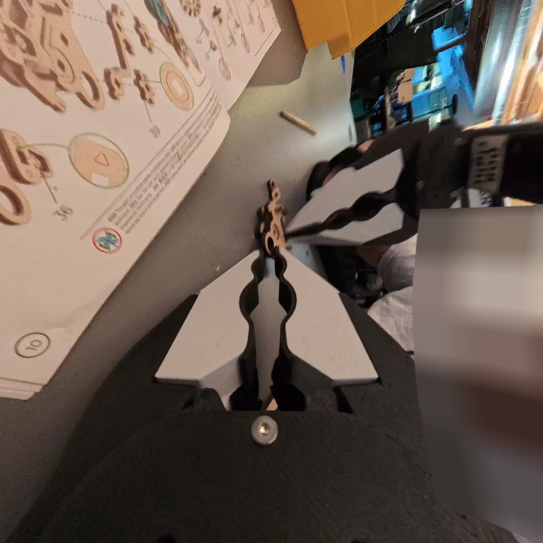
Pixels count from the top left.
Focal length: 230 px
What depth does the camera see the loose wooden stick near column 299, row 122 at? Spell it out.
Two hundred thirty-four millimetres.
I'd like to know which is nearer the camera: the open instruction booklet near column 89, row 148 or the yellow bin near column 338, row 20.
The open instruction booklet.
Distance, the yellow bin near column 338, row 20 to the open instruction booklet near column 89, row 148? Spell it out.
Three hundred eighteen millimetres.
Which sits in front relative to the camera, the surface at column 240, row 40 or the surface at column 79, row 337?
The surface at column 79, row 337.
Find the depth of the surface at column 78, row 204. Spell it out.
Sixty-six millimetres.
